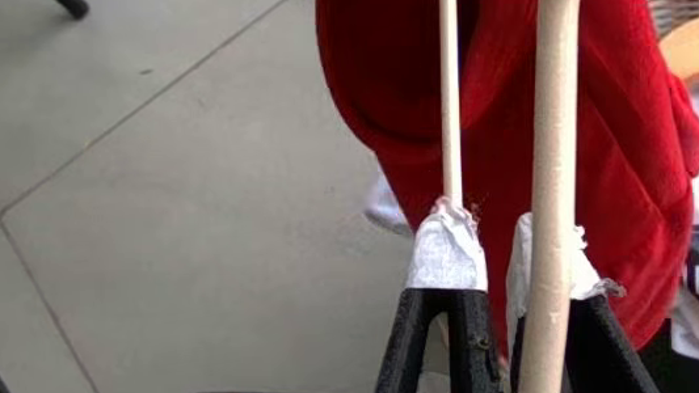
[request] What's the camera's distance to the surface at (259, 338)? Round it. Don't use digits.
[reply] thirty-seven inches
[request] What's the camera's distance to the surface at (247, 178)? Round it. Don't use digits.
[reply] forty-one inches
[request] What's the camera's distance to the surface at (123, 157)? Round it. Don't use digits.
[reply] forty-three inches
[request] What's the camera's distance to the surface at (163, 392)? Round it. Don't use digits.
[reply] thirty-seven inches
